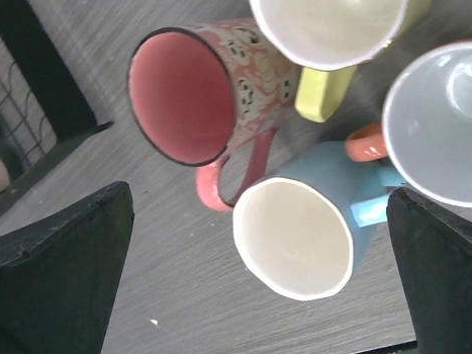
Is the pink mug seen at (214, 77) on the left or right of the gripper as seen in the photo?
Left.

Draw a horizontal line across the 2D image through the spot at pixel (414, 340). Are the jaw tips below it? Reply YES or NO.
NO.

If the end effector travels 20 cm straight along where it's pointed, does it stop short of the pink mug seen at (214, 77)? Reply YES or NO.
NO.

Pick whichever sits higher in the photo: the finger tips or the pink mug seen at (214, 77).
The pink mug seen at (214, 77).

